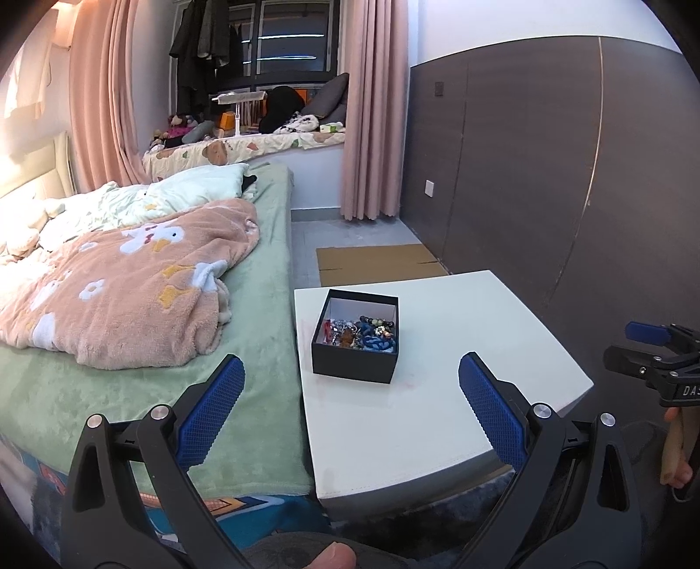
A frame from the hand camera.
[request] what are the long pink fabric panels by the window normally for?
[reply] They're curtains, used to block light and give privacy.
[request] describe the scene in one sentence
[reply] A bedroom seen from a gripper with blue pads, with a white table holding a black box of small trinkets next to a bed with a green cover and a fluffy pink blanket.
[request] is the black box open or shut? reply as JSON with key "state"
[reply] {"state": "open"}
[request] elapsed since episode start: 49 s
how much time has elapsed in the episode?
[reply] 49 s
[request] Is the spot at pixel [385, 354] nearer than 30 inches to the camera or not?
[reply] Yes.
